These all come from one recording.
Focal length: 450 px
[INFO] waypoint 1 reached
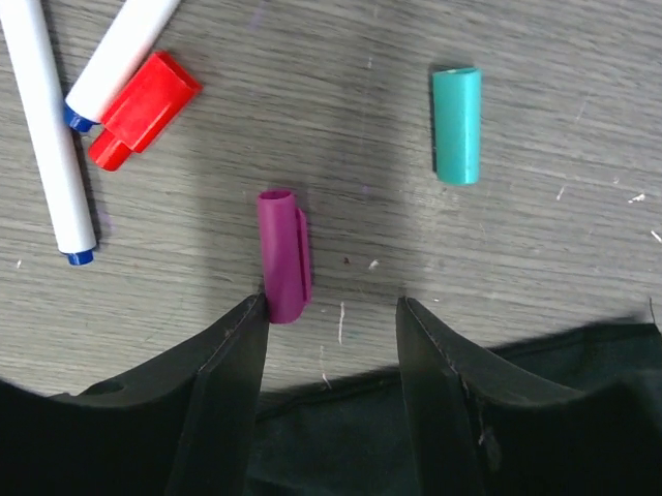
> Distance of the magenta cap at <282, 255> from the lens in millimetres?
That's 133 mm.
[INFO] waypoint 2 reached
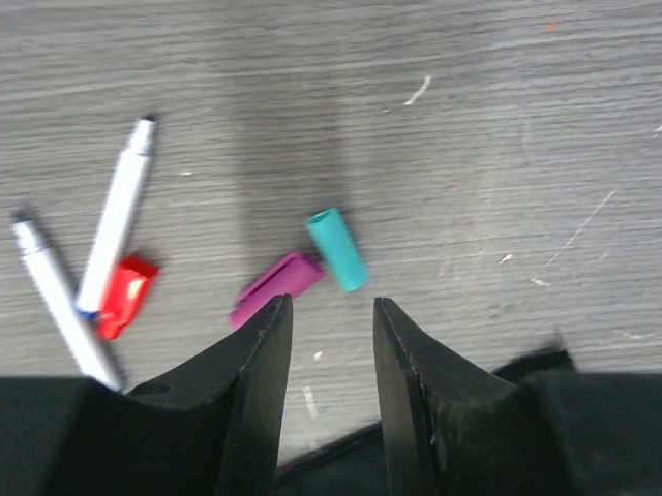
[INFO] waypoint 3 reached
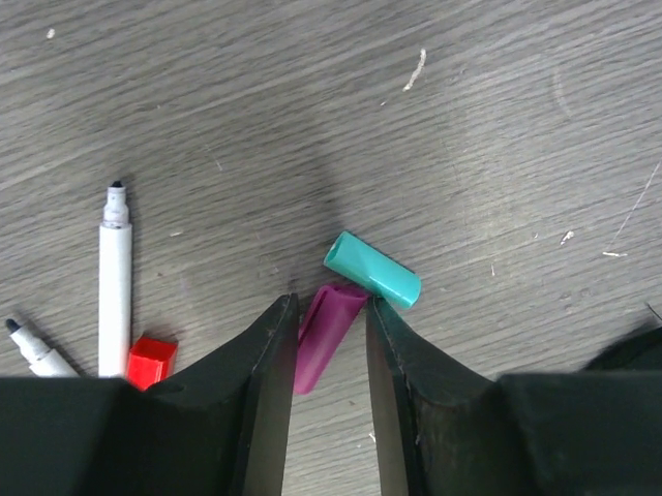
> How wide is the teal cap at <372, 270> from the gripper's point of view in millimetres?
12 mm
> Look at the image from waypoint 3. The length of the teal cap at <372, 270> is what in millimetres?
It comes to about 32 mm.
